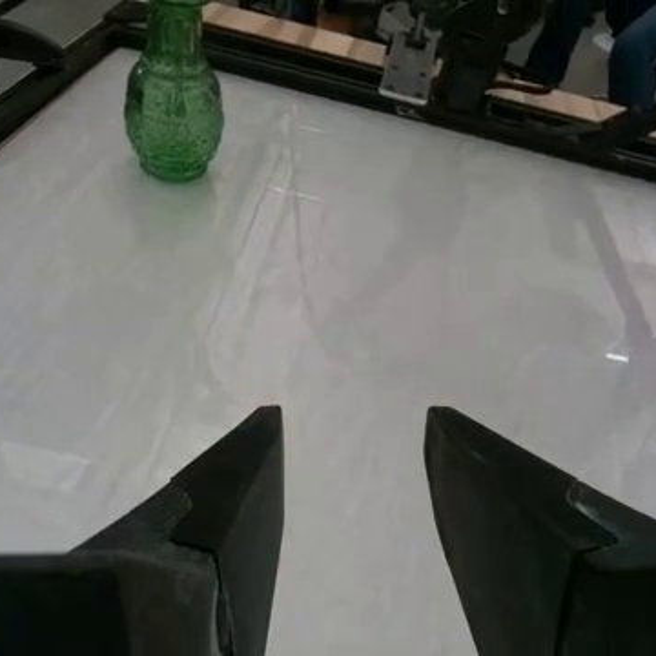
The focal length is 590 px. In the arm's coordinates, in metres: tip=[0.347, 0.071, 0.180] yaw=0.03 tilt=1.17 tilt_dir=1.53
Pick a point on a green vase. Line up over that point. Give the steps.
Green vase: at (172, 92)
Where the gripper would land: below the image
Offset right in the image ≈ -0.088 m
Offset up in the image ≈ 0.352 m
Image right, in the arm's axes = (cos(yaw), sin(yaw)) = (cos(0.03), sin(0.03)) = (1.000, 0.030)
Image up, in the arm's axes = (-sin(yaw), cos(yaw)) = (-0.030, 1.000)
Move = offset right * image right + offset up * image up = -0.088 * (1.000, 0.030) + 0.352 * (-0.030, 1.000) = (-0.099, 0.349) m
Target = tip + move = (0.347, 0.071) + (-0.099, 0.349) = (0.248, 0.420) m
Distance to move = sqrt((-0.099)^2 + 0.349^2) = 0.363 m
Lined up before moving (within 0.02 m)? 0.363 >= 0.02, so no
